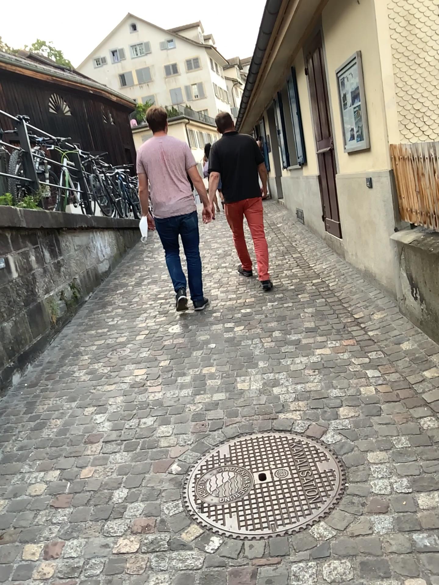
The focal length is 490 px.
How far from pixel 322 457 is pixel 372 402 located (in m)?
0.53

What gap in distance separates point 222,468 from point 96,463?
2.21 feet

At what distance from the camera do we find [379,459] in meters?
2.20

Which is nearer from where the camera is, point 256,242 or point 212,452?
point 212,452

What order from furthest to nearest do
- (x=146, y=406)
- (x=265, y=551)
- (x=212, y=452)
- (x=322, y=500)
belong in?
(x=146, y=406) → (x=212, y=452) → (x=322, y=500) → (x=265, y=551)

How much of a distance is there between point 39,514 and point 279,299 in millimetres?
2902

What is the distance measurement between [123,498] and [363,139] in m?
3.15

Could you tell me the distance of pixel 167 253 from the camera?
15.1 ft

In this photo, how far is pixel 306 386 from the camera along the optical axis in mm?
2943

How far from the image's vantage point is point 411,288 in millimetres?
3434

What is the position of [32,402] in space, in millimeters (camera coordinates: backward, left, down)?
(-3324, 1282, 759)

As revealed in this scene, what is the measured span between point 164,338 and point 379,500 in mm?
2445

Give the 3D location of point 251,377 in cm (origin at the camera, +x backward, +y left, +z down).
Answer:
(-318, -20, 56)

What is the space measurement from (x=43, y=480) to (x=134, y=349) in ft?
5.21

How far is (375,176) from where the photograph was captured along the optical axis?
3805 mm

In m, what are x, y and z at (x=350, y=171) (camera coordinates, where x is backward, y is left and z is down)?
(-4.45, -1.18, -1.09)

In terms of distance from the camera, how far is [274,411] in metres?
2.74

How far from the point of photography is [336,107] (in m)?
4.68

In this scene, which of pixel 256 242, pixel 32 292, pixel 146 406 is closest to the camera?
pixel 146 406

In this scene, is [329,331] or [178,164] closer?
[329,331]

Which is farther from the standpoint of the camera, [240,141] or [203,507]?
[240,141]

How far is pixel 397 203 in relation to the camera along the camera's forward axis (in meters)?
3.43

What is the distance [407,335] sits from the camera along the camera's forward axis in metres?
3.35
